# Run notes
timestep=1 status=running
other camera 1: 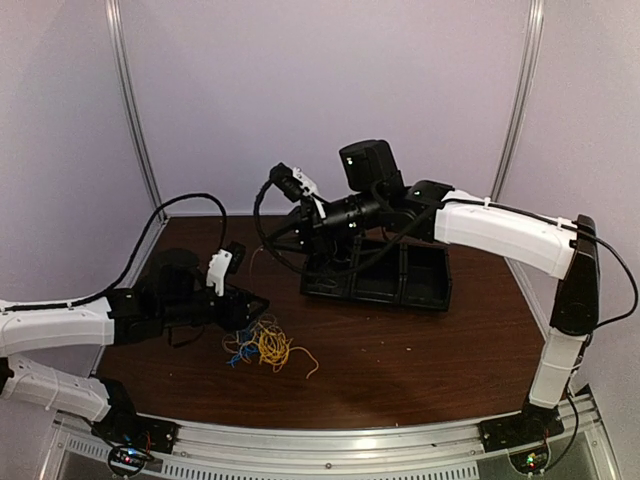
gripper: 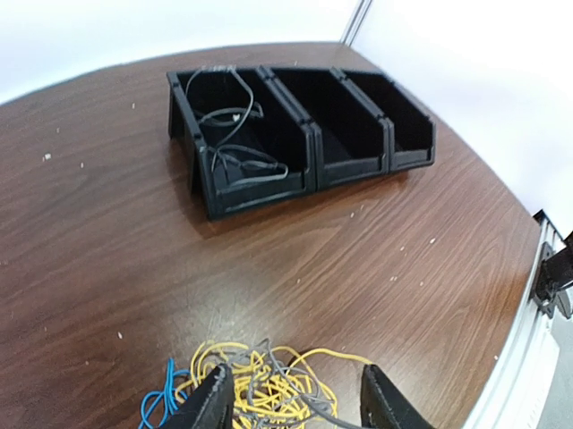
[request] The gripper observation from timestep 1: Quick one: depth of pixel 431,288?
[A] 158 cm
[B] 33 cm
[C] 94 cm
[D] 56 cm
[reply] B
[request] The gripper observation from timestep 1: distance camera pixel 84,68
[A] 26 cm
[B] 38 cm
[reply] B
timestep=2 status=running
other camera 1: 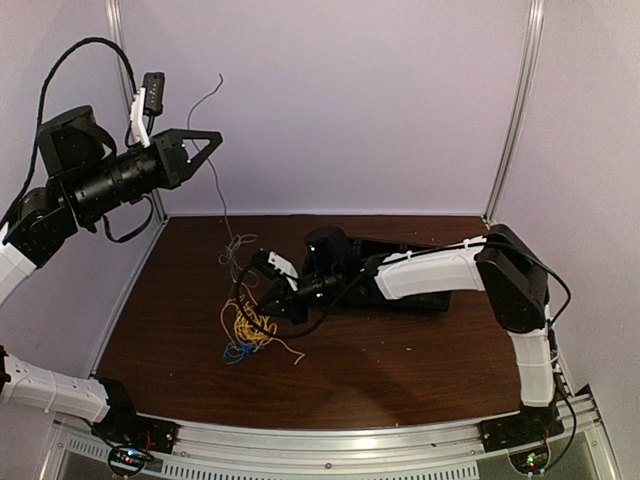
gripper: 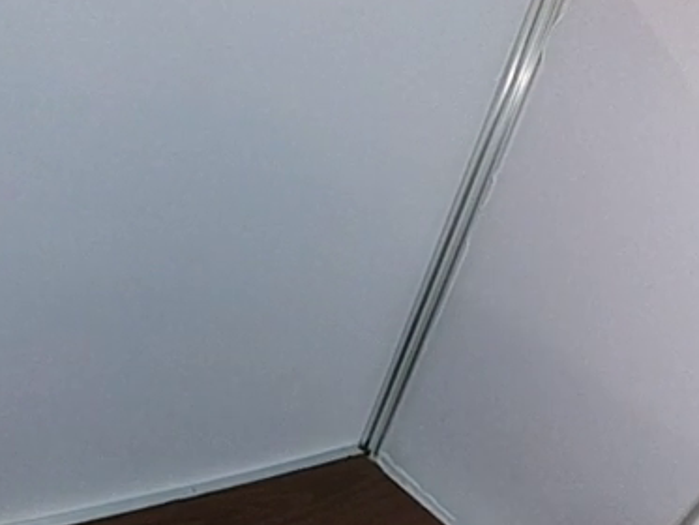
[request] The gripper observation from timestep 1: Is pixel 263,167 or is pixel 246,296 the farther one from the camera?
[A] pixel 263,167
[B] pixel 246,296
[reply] A
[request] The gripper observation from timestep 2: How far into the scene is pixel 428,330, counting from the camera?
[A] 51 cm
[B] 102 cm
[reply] B
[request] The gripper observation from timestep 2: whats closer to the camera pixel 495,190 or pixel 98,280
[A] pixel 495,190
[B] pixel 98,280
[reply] B
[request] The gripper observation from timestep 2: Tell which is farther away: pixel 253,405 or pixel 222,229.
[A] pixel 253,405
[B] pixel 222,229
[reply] A
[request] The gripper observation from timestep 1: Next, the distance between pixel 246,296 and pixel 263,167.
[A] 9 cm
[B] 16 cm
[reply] B
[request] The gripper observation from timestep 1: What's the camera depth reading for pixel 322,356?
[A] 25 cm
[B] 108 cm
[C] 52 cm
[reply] A
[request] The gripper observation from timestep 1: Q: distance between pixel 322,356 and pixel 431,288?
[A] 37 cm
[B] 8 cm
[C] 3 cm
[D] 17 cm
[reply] D
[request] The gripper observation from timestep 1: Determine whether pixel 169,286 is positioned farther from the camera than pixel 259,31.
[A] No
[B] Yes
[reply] A
